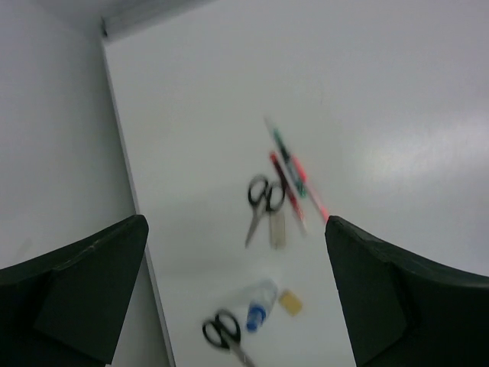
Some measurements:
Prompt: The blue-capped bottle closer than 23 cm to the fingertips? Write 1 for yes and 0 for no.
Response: 0

